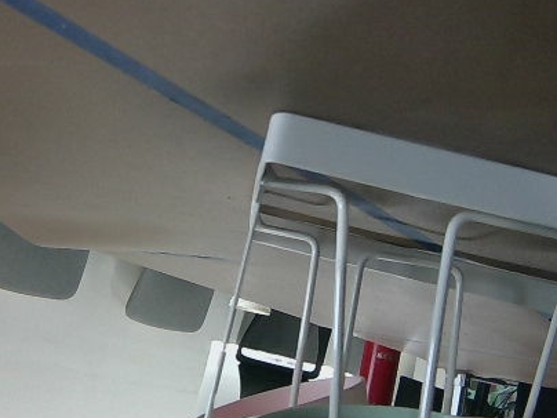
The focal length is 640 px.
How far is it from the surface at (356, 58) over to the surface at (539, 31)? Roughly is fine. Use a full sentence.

A straight line from the surface at (356, 58) to the surface at (539, 31) would be 4 centimetres long.

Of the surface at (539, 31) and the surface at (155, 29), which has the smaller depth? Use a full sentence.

The nearer to the camera, of the surface at (539, 31) and the surface at (155, 29), is the surface at (539, 31).

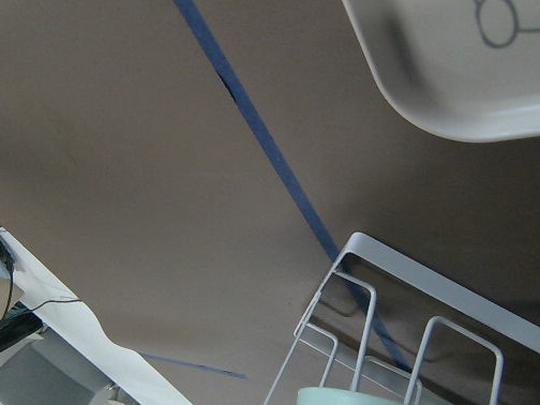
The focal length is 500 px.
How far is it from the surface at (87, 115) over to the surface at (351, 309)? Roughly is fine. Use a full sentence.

A straight line from the surface at (87, 115) to the surface at (351, 309) would be 21 centimetres long.

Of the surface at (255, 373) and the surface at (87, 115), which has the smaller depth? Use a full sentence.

The nearer to the camera, of the surface at (255, 373) and the surface at (87, 115), is the surface at (87, 115).

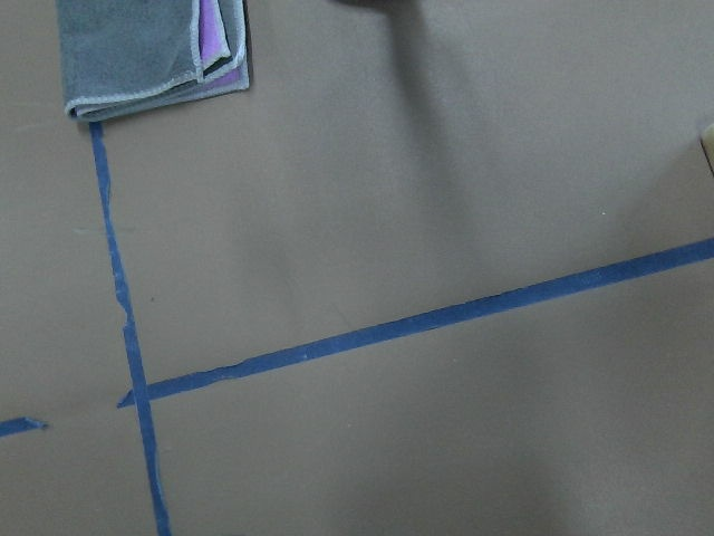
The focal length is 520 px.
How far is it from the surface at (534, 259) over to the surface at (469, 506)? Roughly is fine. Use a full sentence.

A straight line from the surface at (534, 259) to the surface at (469, 506) would be 14 centimetres long.

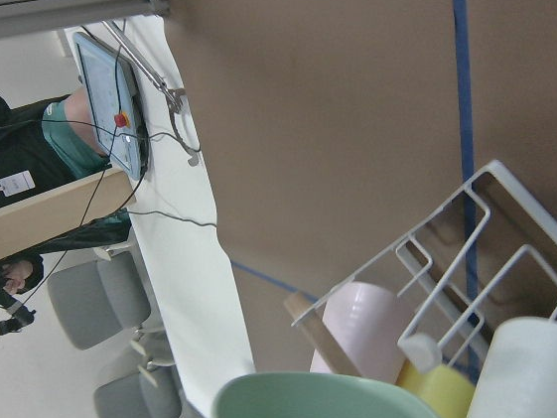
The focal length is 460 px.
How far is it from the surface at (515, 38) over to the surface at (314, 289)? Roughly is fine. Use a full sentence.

A straight line from the surface at (515, 38) to the surface at (314, 289) would be 33 centimetres long.

